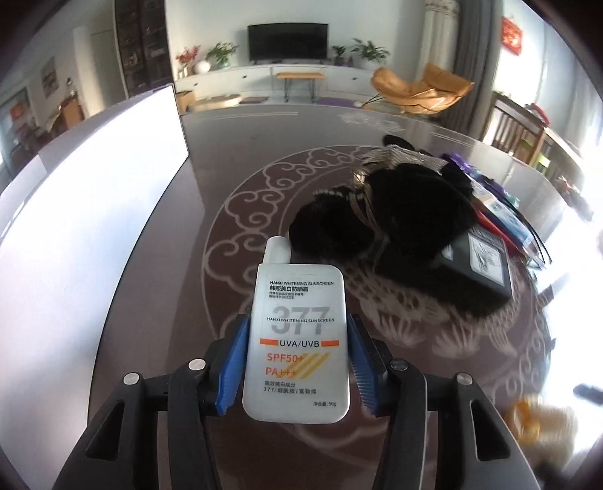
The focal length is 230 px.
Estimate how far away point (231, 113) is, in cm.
36.4
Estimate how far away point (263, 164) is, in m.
0.235
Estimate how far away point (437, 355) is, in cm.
11.6
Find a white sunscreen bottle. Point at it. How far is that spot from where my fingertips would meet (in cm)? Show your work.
Where the fingertips would meet: pixel (294, 322), depth ≈ 13.1 cm
White sunscreen bottle: pixel (296, 373), depth ≈ 9.5 cm
Ahead = object depth − fingertip depth = 9.5 − 13.1 = -3.6 cm
Right of the fingertips ≈ 0.1 cm
Down from the fingertips ≈ 1.4 cm
Distance = √(ahead² + right² + down²) = √((-3.6)² + 0.1² + 1.4²) = 3.9 cm
